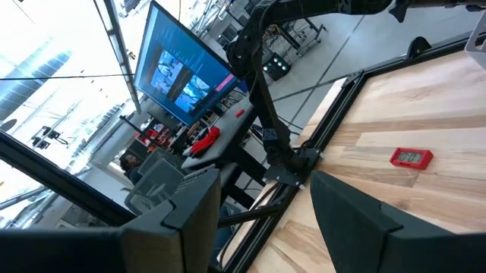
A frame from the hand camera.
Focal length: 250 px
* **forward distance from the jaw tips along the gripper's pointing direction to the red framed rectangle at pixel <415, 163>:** 29.7 cm.
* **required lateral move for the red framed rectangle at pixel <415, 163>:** Right.
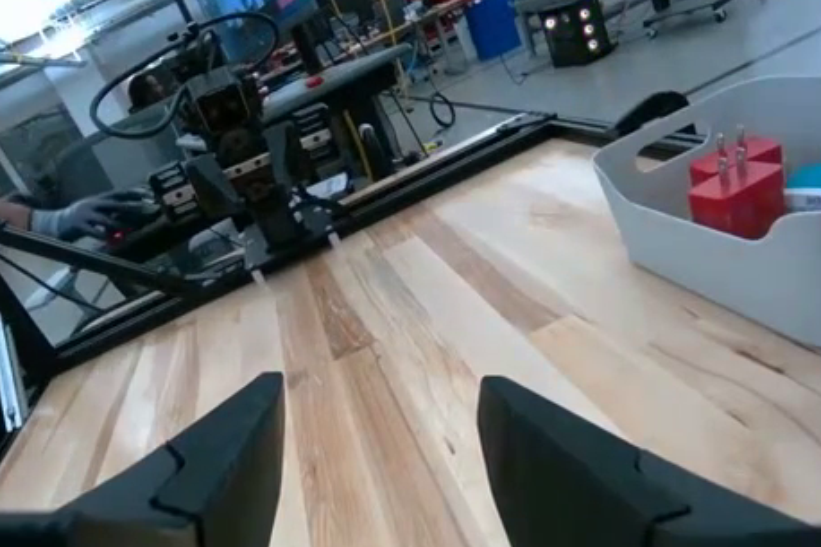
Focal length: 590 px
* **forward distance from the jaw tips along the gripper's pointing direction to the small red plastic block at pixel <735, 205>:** 24.4 cm.
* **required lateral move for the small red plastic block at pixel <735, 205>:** Right.
